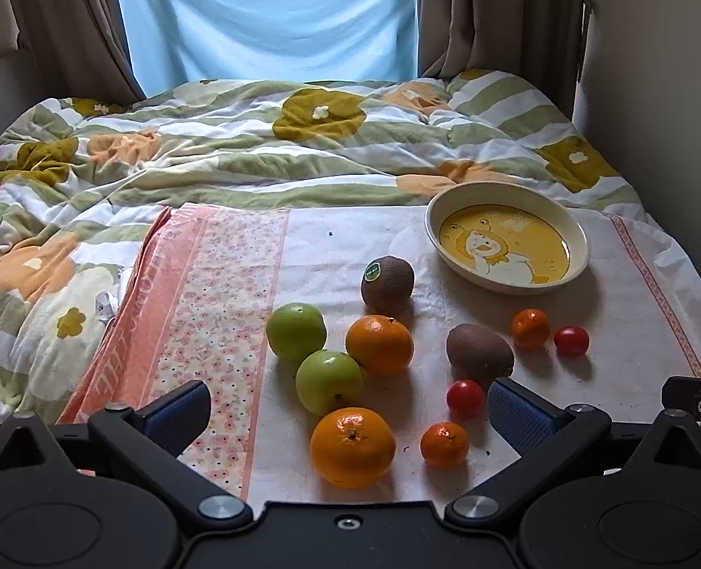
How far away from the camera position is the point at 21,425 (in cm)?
7.3

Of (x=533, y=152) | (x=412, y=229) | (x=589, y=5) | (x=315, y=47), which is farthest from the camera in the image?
(x=315, y=47)

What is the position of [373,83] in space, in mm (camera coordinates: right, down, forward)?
(79, -688, 1361)

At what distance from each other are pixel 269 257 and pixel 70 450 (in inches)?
16.43

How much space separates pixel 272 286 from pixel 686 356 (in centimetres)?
46.5

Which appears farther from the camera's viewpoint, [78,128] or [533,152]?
[78,128]

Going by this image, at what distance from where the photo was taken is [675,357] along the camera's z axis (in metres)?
0.36

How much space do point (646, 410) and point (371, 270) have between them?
0.30 m

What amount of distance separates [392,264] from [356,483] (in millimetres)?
211

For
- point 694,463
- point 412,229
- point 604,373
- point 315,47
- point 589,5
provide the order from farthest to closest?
point 315,47
point 589,5
point 412,229
point 604,373
point 694,463

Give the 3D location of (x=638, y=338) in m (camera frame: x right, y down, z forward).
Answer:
(0.306, 0.057, 0.383)

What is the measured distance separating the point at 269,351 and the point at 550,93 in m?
1.50

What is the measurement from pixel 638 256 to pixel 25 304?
1032 millimetres

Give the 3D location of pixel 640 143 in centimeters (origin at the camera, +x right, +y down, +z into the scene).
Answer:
(86.5, -42.1, 102.3)

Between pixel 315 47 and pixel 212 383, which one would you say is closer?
pixel 212 383

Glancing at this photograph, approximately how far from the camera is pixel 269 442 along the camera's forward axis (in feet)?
1.07

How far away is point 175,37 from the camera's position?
139.1 centimetres

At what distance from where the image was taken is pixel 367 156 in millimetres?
975

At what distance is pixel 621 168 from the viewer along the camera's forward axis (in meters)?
1.14

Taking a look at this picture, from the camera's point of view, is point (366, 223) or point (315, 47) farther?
point (315, 47)

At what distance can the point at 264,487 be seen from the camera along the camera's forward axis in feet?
0.98

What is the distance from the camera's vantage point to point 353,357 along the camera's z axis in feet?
1.15

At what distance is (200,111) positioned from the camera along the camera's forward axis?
122.9 cm
